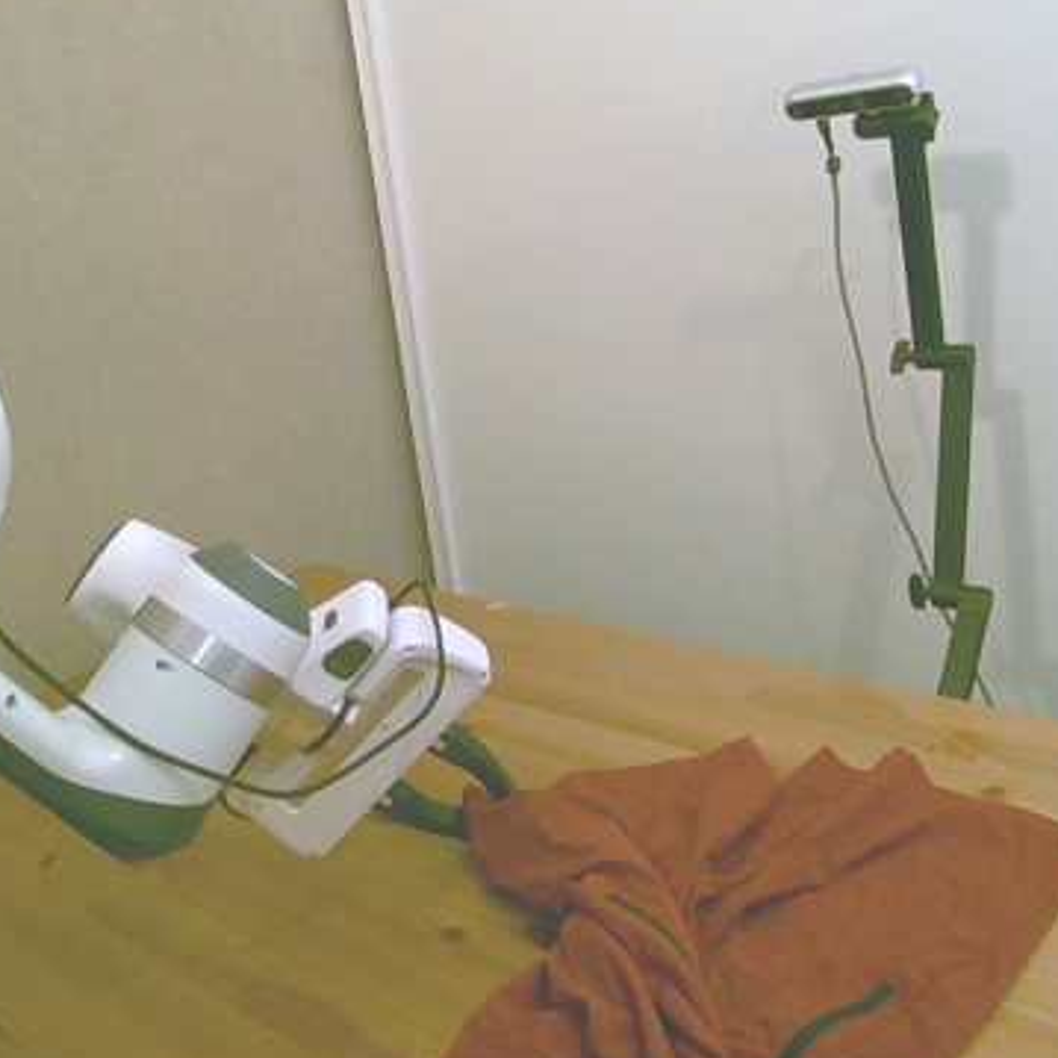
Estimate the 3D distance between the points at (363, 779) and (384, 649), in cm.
10.8
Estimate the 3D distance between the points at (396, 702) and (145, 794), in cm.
20.0
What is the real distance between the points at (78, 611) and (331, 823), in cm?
23.6
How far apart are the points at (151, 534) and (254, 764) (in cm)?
19.0
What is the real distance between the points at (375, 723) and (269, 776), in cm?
8.3
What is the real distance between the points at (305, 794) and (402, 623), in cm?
14.6
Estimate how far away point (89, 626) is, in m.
0.716
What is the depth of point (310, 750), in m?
0.774
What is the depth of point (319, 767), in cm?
79.2
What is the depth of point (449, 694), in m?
0.776
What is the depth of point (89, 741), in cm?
61.4
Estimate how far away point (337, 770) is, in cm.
79.2
